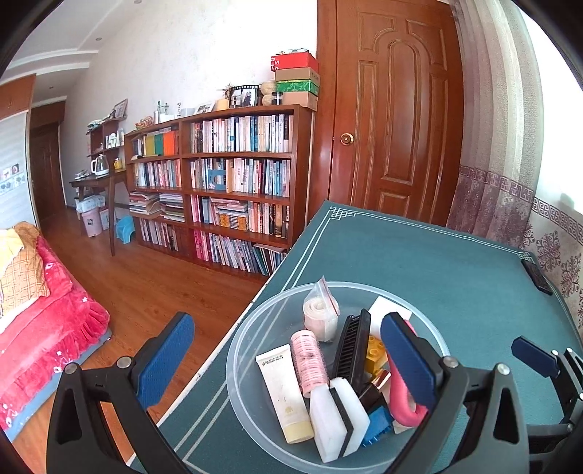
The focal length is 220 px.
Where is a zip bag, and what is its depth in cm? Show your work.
Position in the image: (321, 314)
Edge pixels: (303, 312), (339, 308)
Apparent span = sqrt((339 - 303)**2 + (312 - 308)**2) = 36 px
True span ~ 3.7 cm
Depth = focal length * true span / apparent span = 220 * 3.7 / 36 = 22.6 cm
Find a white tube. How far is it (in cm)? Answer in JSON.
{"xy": [284, 394], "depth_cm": 16.1}
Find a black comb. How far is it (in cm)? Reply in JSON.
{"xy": [353, 346], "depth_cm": 18.7}
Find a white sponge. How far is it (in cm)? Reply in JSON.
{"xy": [339, 419], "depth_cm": 10.7}
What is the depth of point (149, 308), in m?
1.17
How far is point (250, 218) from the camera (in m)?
1.36
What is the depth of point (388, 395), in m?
0.15
